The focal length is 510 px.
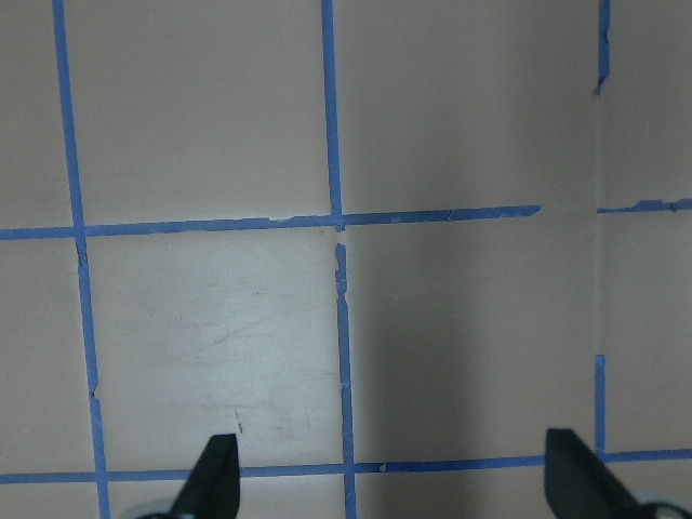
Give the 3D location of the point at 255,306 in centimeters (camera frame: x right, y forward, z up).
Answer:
(-9.1, 46.3, -4.4)

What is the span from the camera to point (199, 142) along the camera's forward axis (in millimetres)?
444

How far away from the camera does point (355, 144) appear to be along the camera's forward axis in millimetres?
444

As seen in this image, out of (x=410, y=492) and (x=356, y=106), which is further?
(x=410, y=492)

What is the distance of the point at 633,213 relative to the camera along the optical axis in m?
0.45

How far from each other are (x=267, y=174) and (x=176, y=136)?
0.09 meters

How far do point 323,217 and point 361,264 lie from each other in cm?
5.4

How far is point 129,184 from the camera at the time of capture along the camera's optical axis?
0.45m

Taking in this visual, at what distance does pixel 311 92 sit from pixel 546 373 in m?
0.33

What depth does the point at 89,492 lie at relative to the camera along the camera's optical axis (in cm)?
48.6

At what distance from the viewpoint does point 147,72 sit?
436mm

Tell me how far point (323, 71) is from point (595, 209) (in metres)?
0.27

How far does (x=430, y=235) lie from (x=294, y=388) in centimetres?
19.0

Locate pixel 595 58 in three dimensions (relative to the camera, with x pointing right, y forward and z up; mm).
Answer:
(207, 435, 172)

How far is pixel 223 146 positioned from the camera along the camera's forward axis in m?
0.44

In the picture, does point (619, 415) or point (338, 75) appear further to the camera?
point (619, 415)

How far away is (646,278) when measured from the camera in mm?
460

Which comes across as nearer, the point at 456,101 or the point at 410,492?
the point at 456,101

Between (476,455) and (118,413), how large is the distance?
34.1 centimetres

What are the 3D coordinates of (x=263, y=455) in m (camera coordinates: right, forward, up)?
(-0.087, 0.481, -0.188)

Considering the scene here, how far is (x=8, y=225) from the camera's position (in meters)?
0.45
